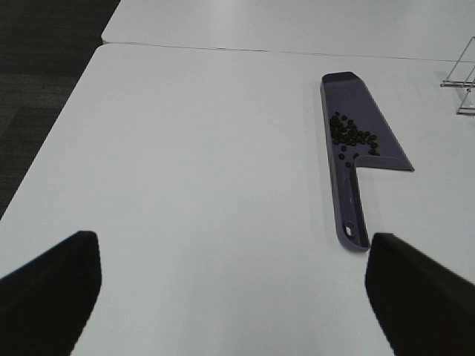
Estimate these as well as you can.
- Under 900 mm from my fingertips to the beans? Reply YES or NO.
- YES
